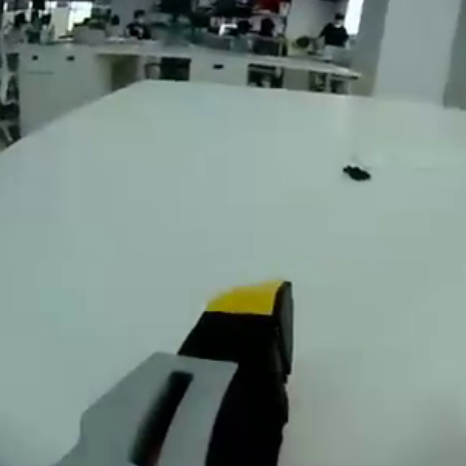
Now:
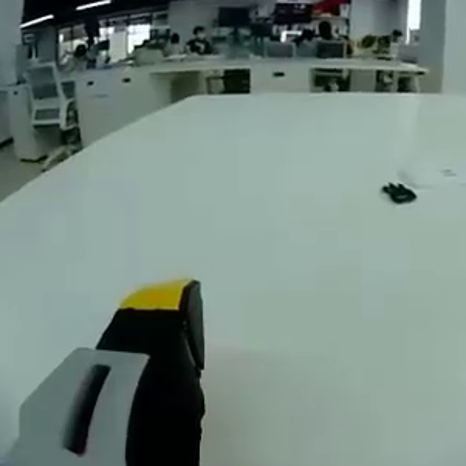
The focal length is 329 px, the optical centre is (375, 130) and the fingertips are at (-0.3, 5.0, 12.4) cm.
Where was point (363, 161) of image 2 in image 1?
[315, 154]
